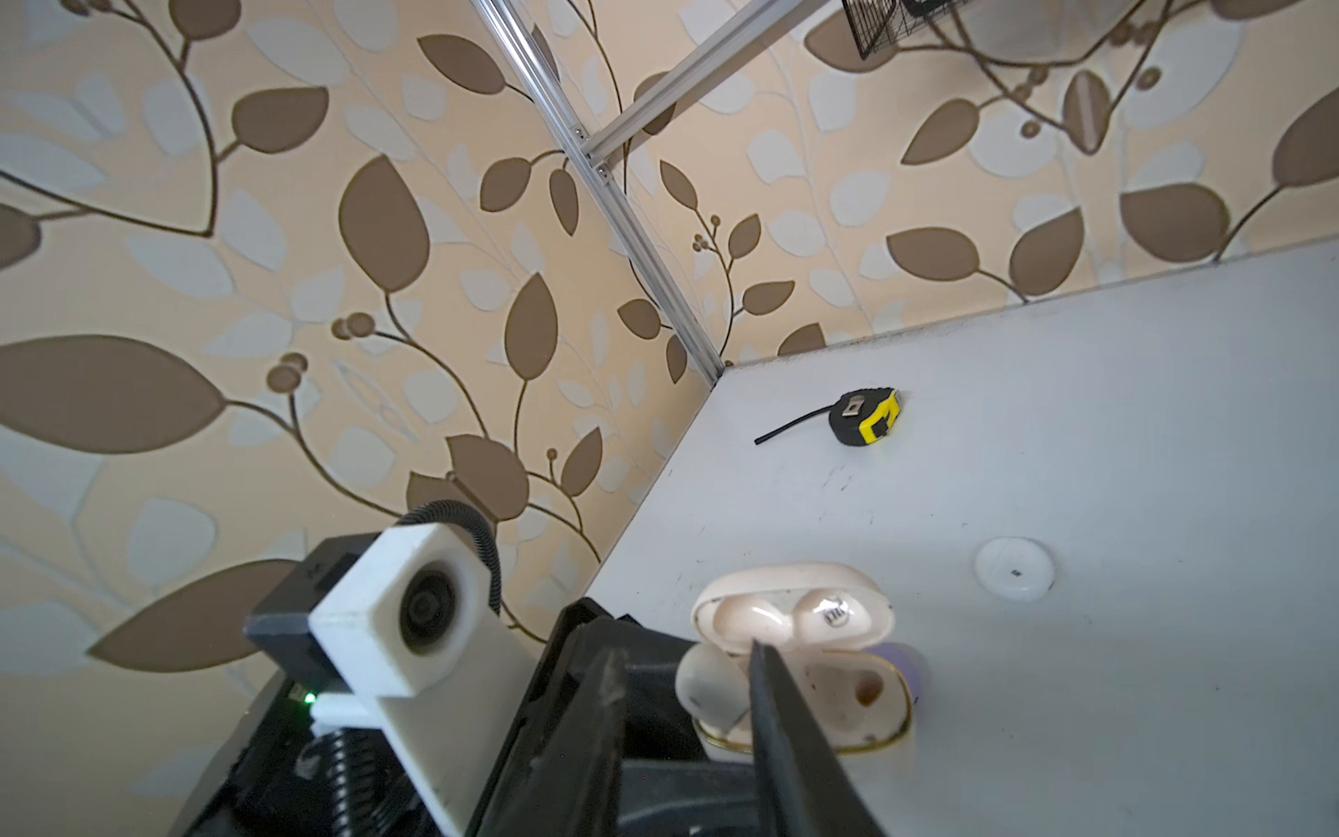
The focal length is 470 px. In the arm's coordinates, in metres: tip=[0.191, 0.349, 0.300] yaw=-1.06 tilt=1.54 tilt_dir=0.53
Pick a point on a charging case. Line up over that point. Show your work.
Charging case: at (848, 706)
Where the gripper would land: below the image
Gap right in the image: about 0.021 m
Gap up in the image: about 0.007 m
Image right, in the arm's axes = (cos(yaw), sin(yaw)) = (cos(-1.06), sin(-1.06)) = (0.489, -0.872)
Image up, in the arm's axes = (-sin(yaw), cos(yaw)) = (0.872, 0.489)
Move = gap right * image right + gap up * image up = 0.021 * (0.489, -0.872) + 0.007 * (0.872, 0.489) = (0.016, -0.015) m
Goal = tip + move = (0.191, 0.349) + (0.016, -0.015) = (0.207, 0.334) m
Distance to move = sqrt(0.016^2 + (-0.015)^2) = 0.022 m
Already lined up (within 0.02 m)? 0.022 >= 0.02, so no
